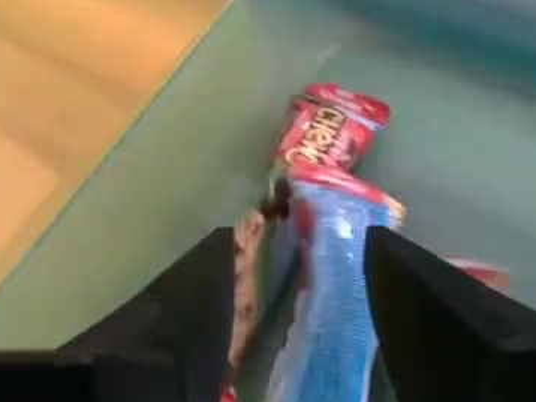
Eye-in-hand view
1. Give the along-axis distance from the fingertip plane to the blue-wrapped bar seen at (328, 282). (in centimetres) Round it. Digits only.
3
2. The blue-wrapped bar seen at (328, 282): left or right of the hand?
right
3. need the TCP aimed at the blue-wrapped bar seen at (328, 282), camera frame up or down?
down
